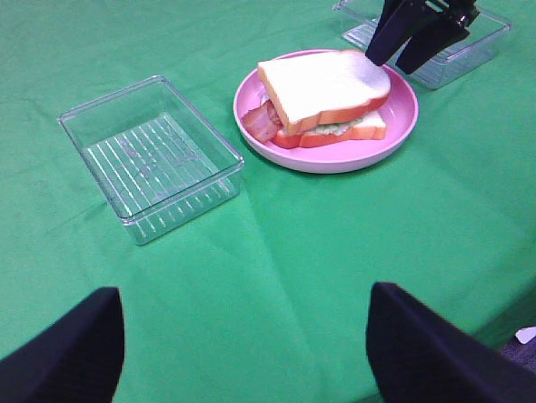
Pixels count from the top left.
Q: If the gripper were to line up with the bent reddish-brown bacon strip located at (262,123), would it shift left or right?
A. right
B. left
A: A. right
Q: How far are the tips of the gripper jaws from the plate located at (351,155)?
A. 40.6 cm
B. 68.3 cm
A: A. 40.6 cm
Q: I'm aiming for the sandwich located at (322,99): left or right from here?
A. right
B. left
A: A. right
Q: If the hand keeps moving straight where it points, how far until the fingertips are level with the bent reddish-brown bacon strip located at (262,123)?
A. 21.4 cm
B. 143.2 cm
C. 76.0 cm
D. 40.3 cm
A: D. 40.3 cm
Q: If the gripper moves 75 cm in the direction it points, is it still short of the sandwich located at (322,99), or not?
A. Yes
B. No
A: B. No
